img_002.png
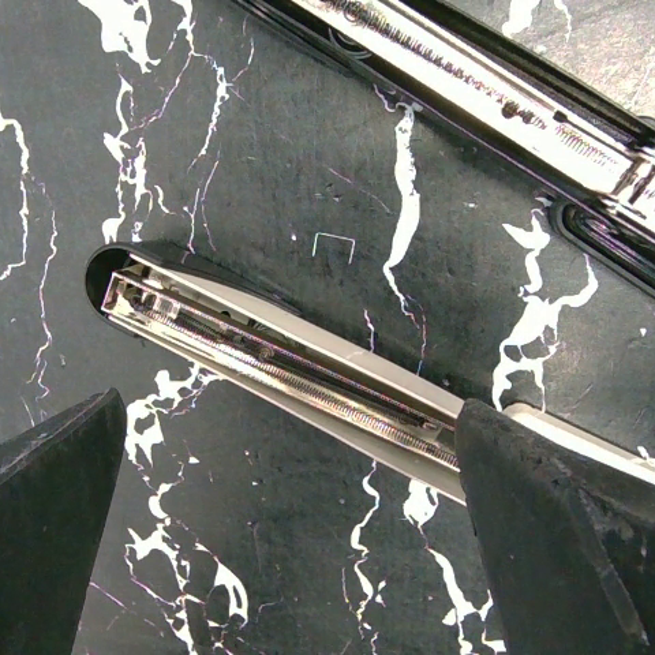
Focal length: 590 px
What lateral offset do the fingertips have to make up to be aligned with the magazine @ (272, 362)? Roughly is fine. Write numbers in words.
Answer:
left five millimetres
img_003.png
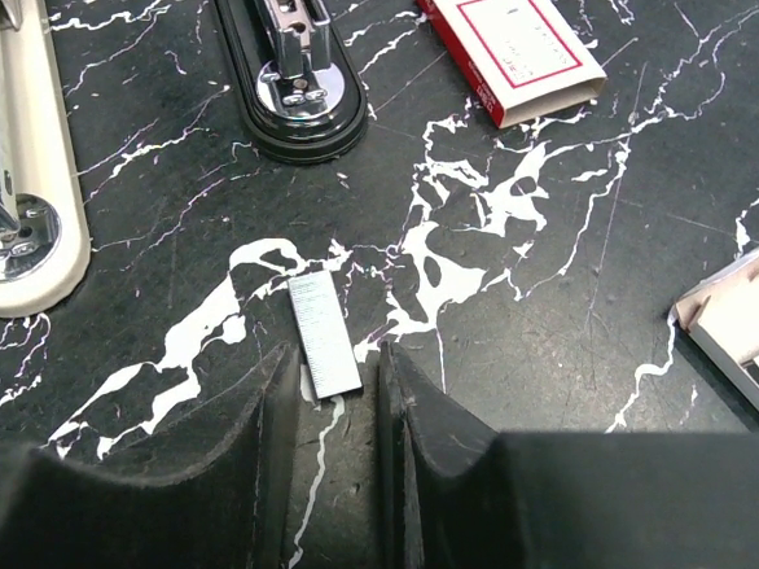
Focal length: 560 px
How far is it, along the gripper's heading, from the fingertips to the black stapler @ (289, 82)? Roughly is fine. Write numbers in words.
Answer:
eighty-two millimetres
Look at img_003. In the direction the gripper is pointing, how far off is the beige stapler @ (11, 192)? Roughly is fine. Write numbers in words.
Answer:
thirty-three millimetres
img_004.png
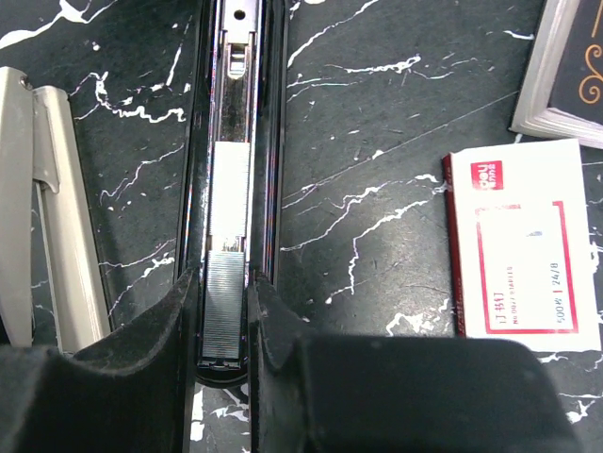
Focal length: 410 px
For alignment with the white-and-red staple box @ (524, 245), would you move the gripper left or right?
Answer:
right
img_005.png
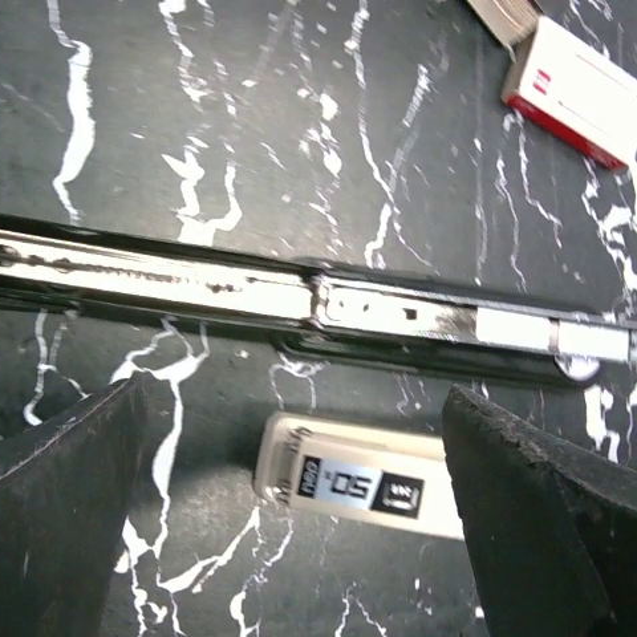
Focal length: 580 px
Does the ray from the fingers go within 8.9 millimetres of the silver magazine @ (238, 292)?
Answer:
no
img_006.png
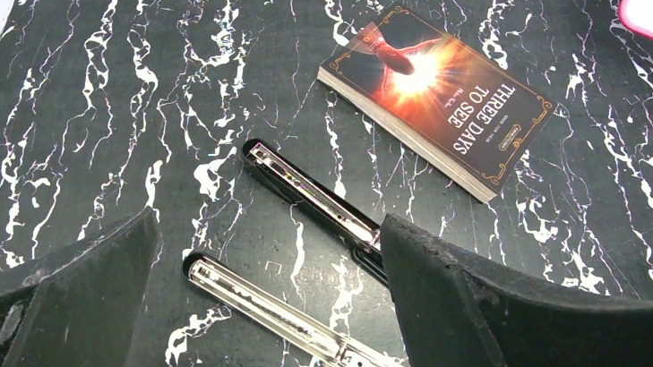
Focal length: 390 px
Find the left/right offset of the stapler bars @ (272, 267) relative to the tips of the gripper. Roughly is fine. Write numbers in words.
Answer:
right three millimetres
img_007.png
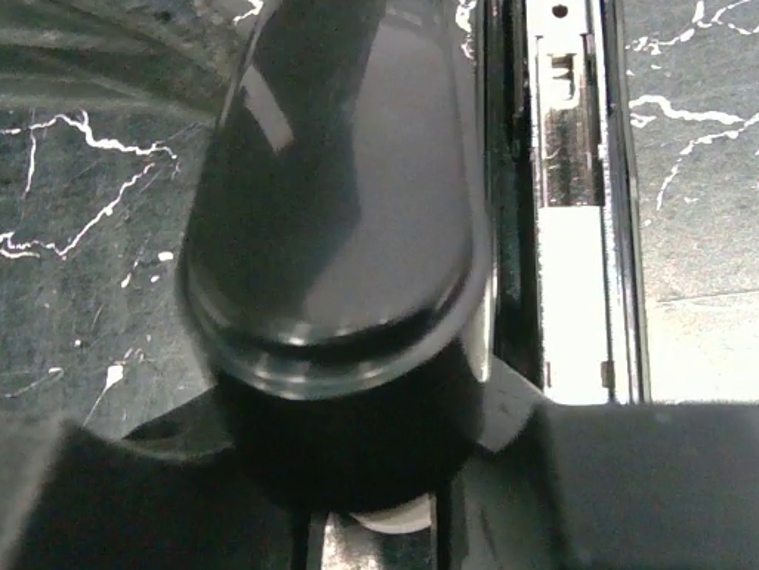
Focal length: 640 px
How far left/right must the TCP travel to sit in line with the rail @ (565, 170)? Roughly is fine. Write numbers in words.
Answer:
right forty millimetres
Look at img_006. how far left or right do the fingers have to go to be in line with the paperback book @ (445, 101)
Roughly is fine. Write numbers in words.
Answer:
right one hundred eighty millimetres
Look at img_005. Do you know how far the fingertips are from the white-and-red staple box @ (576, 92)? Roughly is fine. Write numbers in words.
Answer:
two hundred millimetres
